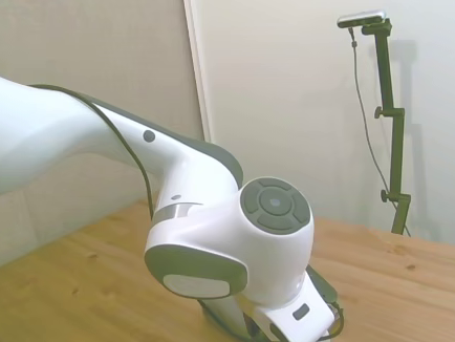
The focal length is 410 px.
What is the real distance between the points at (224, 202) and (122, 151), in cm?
13.9
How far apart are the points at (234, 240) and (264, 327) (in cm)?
21.6
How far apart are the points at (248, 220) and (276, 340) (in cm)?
23.7
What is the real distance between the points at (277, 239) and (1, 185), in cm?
24.6
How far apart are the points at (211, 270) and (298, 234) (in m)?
0.09
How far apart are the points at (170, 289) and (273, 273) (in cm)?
11.1
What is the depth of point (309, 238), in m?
0.41
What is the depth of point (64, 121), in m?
0.39
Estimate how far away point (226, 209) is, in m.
0.41
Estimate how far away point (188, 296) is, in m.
0.44
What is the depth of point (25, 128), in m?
0.35
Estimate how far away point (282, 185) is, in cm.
41.7
